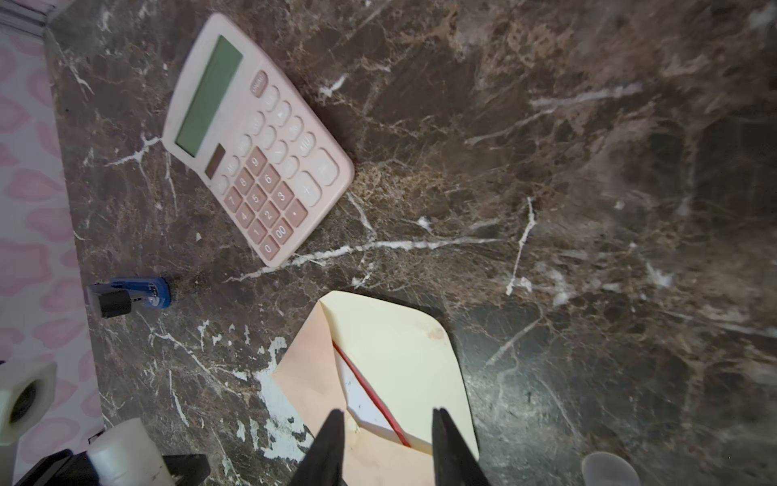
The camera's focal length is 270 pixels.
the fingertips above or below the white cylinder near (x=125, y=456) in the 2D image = above
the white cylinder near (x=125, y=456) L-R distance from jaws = left 0.147 meters
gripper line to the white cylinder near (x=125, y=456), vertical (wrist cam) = down 0.083 meters
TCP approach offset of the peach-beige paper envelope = 0.091 meters
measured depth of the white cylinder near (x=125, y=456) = 0.154 meters
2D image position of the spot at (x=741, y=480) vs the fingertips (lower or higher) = lower
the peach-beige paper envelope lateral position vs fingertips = right 0.007 meters
